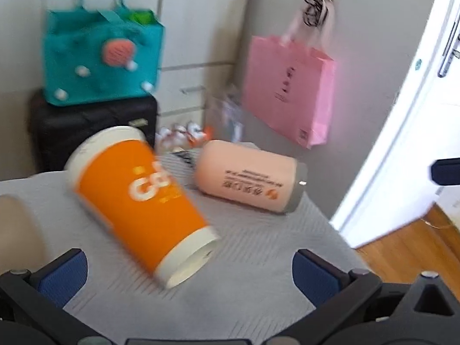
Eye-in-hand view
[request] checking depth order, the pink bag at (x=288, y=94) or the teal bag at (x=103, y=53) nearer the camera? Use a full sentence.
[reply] Checking the pink bag at (x=288, y=94) against the teal bag at (x=103, y=53), the one with less depth is the teal bag.
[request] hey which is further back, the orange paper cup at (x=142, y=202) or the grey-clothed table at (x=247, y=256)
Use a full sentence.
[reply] Between the orange paper cup at (x=142, y=202) and the grey-clothed table at (x=247, y=256), the greater distance from the camera belongs to the grey-clothed table.
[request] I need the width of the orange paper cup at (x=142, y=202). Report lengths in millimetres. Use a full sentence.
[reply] The span of the orange paper cup at (x=142, y=202) from edge to edge is 70 mm.
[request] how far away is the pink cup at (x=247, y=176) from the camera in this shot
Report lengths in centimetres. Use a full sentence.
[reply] Measured from the camera, the pink cup at (x=247, y=176) is 32.2 cm away.
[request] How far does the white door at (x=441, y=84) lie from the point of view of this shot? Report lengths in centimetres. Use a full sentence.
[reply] The white door at (x=441, y=84) lies at roughly 66.0 cm from the camera.
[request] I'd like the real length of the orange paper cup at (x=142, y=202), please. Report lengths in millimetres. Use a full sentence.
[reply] Along its longest axis, the orange paper cup at (x=142, y=202) measures 151 mm.
